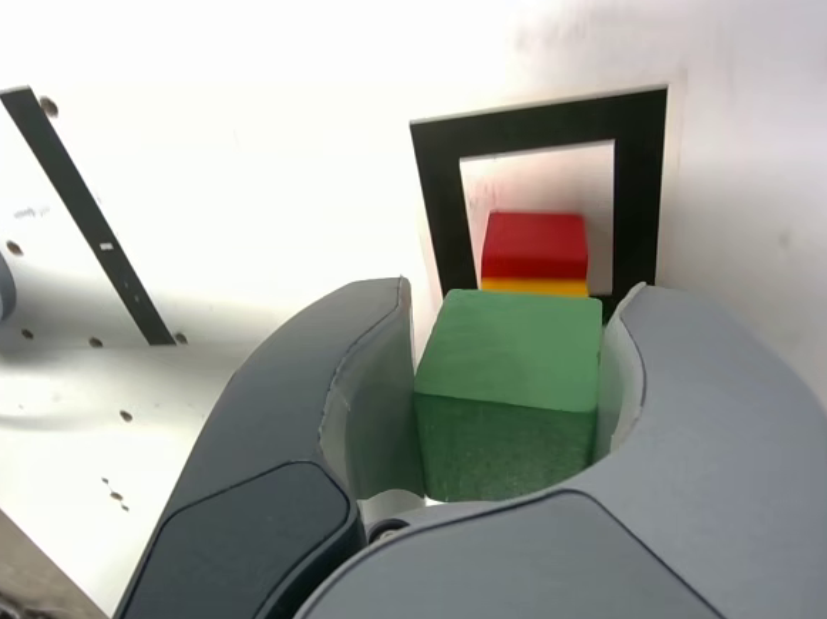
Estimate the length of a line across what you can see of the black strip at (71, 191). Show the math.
True size ≈ 14.7 cm
Edges: (13, 90), (159, 343)
Size in the image = √((159 − 13)² + (343 − 90)²) = 292 px
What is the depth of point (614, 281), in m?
0.252
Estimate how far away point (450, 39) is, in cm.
20.5
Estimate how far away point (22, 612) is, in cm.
284.4
